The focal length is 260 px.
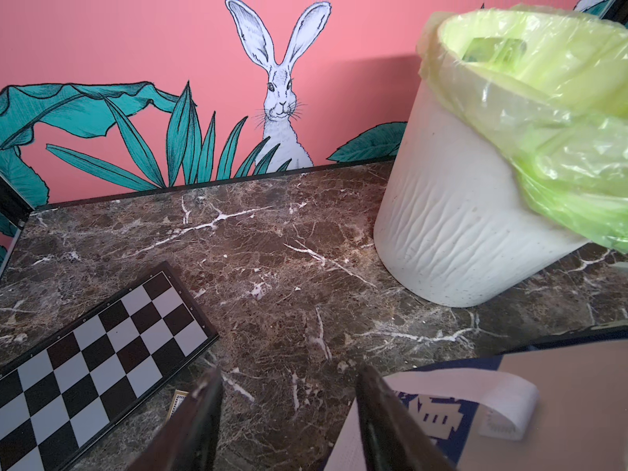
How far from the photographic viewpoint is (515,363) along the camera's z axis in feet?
0.61

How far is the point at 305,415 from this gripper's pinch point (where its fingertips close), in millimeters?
285

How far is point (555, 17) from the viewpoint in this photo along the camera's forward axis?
0.35m

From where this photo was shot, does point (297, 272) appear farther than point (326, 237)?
No

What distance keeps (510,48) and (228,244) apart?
491mm

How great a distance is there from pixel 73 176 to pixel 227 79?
1.141 ft

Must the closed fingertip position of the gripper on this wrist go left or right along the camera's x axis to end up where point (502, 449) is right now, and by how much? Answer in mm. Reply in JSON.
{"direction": "right", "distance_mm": 107}

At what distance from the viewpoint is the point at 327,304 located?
419 millimetres

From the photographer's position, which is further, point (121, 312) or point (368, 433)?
point (121, 312)

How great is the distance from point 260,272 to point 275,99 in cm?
30.7

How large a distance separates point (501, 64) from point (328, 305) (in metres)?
0.40

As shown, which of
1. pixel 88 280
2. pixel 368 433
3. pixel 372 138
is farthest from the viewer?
pixel 372 138

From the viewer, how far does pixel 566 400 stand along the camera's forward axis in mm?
150

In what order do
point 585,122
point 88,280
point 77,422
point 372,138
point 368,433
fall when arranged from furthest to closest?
point 372,138 > point 88,280 > point 77,422 > point 585,122 > point 368,433

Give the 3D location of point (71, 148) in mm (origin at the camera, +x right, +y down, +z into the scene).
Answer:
(-433, -146, 422)

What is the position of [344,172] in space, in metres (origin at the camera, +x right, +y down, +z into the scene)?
(0.066, -0.135, 0.611)

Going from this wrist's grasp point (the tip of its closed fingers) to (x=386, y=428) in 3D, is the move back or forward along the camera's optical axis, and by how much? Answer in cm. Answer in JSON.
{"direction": "back", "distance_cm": 2.3}

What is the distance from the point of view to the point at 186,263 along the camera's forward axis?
1.406ft

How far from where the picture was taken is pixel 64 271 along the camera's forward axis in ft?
1.28

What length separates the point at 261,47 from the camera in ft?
1.39

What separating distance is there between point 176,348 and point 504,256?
1.327 feet

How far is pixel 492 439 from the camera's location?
0.520 ft

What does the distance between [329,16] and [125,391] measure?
0.58m

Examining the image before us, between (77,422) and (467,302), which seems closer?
(77,422)

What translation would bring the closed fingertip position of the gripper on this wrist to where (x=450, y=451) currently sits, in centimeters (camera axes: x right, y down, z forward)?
(9.0, 7.3, 7.5)

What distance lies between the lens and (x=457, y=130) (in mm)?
265

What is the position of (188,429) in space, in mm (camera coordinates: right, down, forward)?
(-32, 46, 65)
